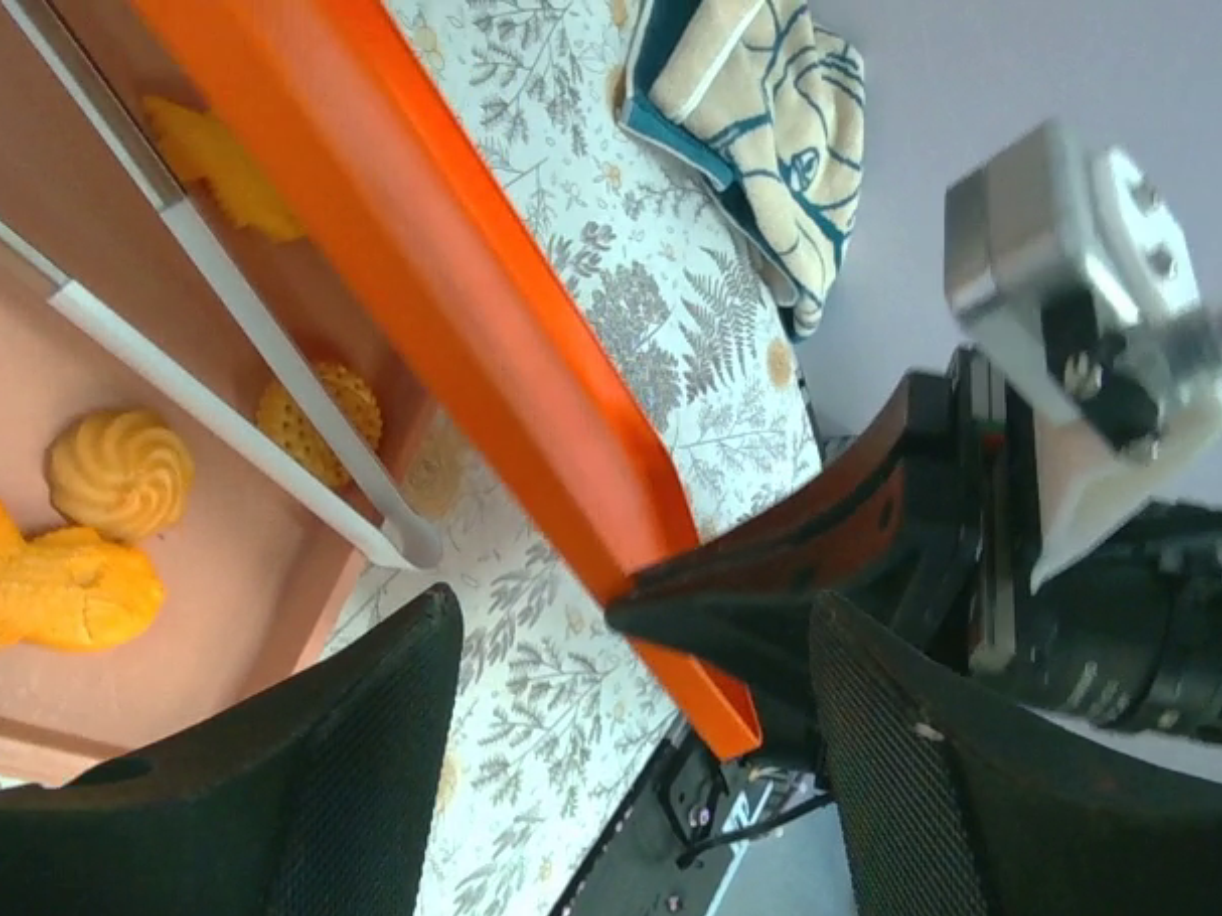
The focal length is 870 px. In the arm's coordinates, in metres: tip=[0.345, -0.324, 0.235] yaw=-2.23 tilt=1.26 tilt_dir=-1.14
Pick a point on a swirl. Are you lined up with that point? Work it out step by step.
Swirl: at (121, 470)
Spot straight below the gripper: (126, 601)
Offset right in the image ≈ -0.003 m
Offset up in the image ≈ 0.040 m
Image right, in the arm's axes = (cos(yaw), sin(yaw)) = (cos(-2.23), sin(-2.23)) = (-0.612, -0.790)
Image up, in the arm's axes = (-sin(yaw), cos(yaw)) = (0.790, -0.612)
Move = offset right × image right + offset up × image up = -0.003 × (-0.612, -0.790) + 0.040 × (0.790, -0.612) = (0.033, -0.022) m
Goal = tip + move = (0.345, -0.324) + (0.033, -0.022) = (0.378, -0.346) m
Length of the move = √(0.033² + (-0.022)²) = 0.040 m
Lined up (within 0.02 m)? 0.040 ≥ 0.02, so no
